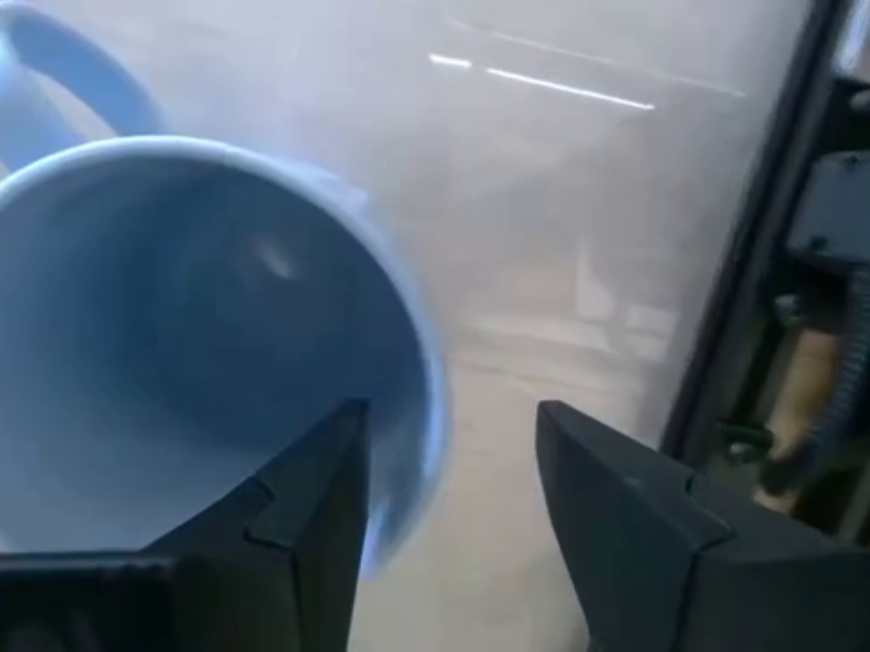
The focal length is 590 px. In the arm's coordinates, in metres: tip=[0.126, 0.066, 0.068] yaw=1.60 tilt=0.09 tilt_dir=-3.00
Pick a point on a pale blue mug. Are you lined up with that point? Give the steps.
Pale blue mug: pixel (171, 345)
Spot straight below the gripper: (446, 316)
Offset right in the image ≈ -0.075 m
Offset up in the image ≈ 0.000 m
Image right, in the arm's axes = (cos(yaw), sin(yaw)) = (cos(1.60), sin(1.60)) = (-0.029, 1.000)
Image up, in the arm's axes = (-sin(yaw), cos(yaw)) = (-1.000, -0.029)
Move = offset right · image right + offset up · image up = -0.075 · (-0.029, 1.000) + 0.000 · (-1.000, -0.029) = (0.002, -0.075) m
Target = tip + move = (0.126, 0.066) + (0.002, -0.075) = (0.128, -0.009) m
Length of the move = √(0.002² + (-0.075)²) = 0.075 m
Lined up (within 0.02 m)? 0.075 ≥ 0.02, so no
